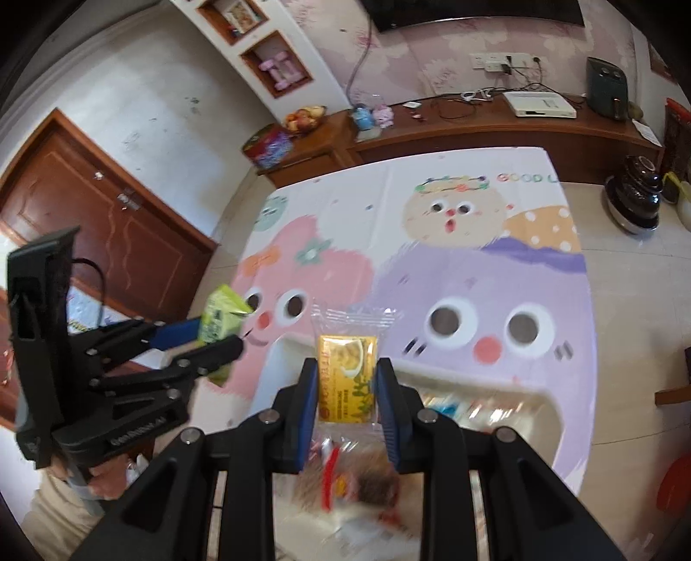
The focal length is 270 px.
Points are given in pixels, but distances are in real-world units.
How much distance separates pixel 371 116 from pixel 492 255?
120.0 cm

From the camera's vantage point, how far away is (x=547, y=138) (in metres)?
0.751

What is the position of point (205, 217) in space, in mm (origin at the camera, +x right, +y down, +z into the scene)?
(-1271, -725, 2072)

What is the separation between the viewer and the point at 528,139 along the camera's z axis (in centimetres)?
80.7

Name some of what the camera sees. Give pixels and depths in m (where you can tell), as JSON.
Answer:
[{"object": "clear-wrapped yellow snack packet", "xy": [348, 380]}, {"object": "green packet", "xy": [218, 322], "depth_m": 0.166}, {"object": "white box", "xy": [549, 404], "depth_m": 0.168}]

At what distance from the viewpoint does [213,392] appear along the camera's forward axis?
1.475 feet

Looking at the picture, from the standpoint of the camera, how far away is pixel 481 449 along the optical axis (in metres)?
0.062

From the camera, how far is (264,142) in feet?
3.560

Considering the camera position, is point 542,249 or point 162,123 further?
point 162,123

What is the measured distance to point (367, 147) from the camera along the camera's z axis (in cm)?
116.0

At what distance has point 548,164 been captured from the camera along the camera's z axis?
321 mm

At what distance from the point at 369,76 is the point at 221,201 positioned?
1.756m

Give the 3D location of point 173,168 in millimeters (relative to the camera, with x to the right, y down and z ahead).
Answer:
(-1466, -1099, 1694)

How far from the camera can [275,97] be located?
3.875ft

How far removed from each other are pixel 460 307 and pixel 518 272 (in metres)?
0.093

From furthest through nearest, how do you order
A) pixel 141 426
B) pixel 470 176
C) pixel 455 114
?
1. pixel 455 114
2. pixel 470 176
3. pixel 141 426

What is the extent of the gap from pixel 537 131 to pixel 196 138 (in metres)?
2.555

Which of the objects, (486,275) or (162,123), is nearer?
(486,275)
